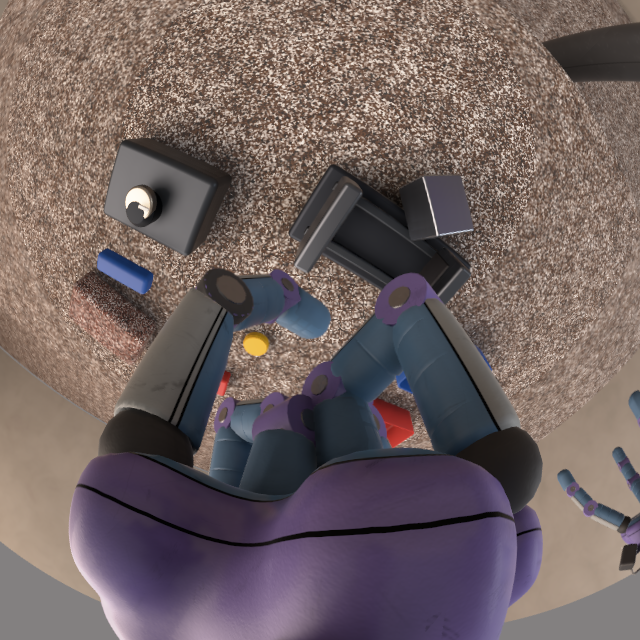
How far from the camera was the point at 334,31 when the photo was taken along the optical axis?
0.639 ft

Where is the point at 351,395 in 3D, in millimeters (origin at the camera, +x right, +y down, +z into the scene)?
(11, 25, 92)

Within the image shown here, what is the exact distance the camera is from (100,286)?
362 millimetres

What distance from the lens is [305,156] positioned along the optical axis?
28.6 cm

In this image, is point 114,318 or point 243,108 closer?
point 243,108

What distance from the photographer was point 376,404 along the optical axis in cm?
48.8

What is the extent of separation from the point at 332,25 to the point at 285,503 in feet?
1.263

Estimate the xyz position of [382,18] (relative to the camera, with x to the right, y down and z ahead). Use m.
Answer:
(0.070, -0.336, 0.180)

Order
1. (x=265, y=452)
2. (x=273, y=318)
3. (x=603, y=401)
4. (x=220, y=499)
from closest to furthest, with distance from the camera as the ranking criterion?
(x=220, y=499)
(x=265, y=452)
(x=273, y=318)
(x=603, y=401)

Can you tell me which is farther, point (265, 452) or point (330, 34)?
point (330, 34)

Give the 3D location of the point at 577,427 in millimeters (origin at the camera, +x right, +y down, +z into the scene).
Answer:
(2177, 909, 1563)

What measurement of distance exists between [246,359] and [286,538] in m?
0.455

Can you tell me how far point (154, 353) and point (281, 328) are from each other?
1.184ft

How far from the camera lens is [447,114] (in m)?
0.244

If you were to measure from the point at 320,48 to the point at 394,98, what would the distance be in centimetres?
10.2

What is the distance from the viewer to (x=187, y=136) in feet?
0.873

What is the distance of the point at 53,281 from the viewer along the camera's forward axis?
379 mm

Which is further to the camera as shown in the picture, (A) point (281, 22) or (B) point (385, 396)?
(B) point (385, 396)

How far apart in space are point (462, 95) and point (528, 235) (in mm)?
215

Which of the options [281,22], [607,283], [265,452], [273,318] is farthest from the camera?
[607,283]

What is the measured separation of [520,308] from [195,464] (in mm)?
2959

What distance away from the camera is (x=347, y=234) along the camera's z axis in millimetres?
312

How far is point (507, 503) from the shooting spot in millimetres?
28
